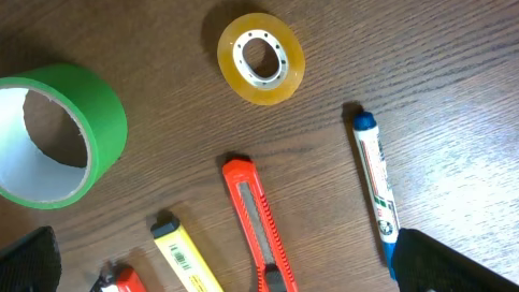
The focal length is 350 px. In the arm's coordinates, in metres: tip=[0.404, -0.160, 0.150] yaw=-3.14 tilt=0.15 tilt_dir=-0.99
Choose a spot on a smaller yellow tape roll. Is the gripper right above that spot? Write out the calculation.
Smaller yellow tape roll: pixel (261, 90)
Where the gripper would land: (248, 100)
Offset right in the picture ≈ 0.008 m
Offset up in the picture ≈ 0.011 m
Picture right, in the arm's axes = (cos(yaw), sin(yaw)) = (cos(-3.14), sin(-3.14)) = (-1.000, -0.002)
Picture up, in the arm's axes = (-sin(yaw), cos(yaw)) = (0.002, -1.000)
Move = offset right * picture right + offset up * picture up = 0.008 * (-1.000, -0.002) + 0.011 * (0.002, -1.000) = (-0.008, -0.011) m
Goal = tip + move = (0.404, -0.160) + (-0.008, -0.011) = (0.396, -0.171) m
Distance to move = sqrt((-0.008)^2 + (-0.011)^2) = 0.014 m
Lined up (within 0.02 m)? 0.014 < 0.02, so yes
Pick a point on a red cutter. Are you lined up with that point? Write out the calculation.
Red cutter: pixel (278, 291)
Where the gripper would land: (248, 100)
Offset right in the picture ≈ 0.028 m
Offset up in the picture ≈ -0.156 m
Picture right, in the arm's axes = (cos(yaw), sin(yaw)) = (cos(-3.14), sin(-3.14)) = (-1.000, -0.002)
Picture up, in the arm's axes = (-sin(yaw), cos(yaw)) = (0.002, -1.000)
Move = offset right * picture right + offset up * picture up = 0.028 * (-1.000, -0.002) + (-0.156) * (0.002, -1.000) = (-0.028, 0.156) m
Goal = tip + move = (0.404, -0.160) + (-0.028, 0.156) = (0.376, -0.004) m
Distance to move = sqrt((-0.028)^2 + 0.156^2) = 0.158 m
Lined up (within 0.02 m)? 0.158 >= 0.02, so no
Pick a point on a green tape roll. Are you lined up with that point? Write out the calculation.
Green tape roll: pixel (44, 184)
Where the gripper would land: (248, 100)
Offset right in the picture ≈ -0.142 m
Offset up in the picture ≈ -0.058 m
Picture right, in the arm's axes = (cos(yaw), sin(yaw)) = (cos(-3.14), sin(-3.14)) = (-1.000, -0.002)
Picture up, in the arm's axes = (-sin(yaw), cos(yaw)) = (0.002, -1.000)
Move = offset right * picture right + offset up * picture up = -0.142 * (-1.000, -0.002) + (-0.058) * (0.002, -1.000) = (0.142, 0.058) m
Goal = tip + move = (0.404, -0.160) + (0.142, 0.058) = (0.546, -0.102) m
Distance to move = sqrt(0.142^2 + 0.058^2) = 0.153 m
Lined up (within 0.02 m)? 0.153 >= 0.02, so no
